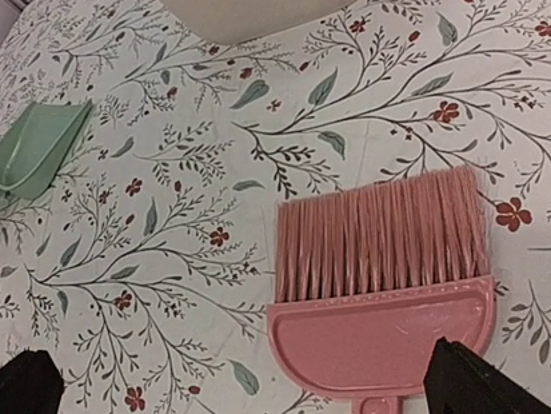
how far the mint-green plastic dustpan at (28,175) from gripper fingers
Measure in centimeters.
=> Estimated at 40.5 centimeters.
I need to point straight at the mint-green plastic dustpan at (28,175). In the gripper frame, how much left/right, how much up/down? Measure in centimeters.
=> Go 21.2 centimeters to the left and 12.7 centimeters down.
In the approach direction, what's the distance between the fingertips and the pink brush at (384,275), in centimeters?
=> Something like 10.3 centimeters.
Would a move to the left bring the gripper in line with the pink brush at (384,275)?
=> No.
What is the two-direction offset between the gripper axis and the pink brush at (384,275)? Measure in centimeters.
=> To center the pink brush at (384,275) on the tool axis, the gripper moves 7.5 centimeters to the right and 6.3 centimeters down.
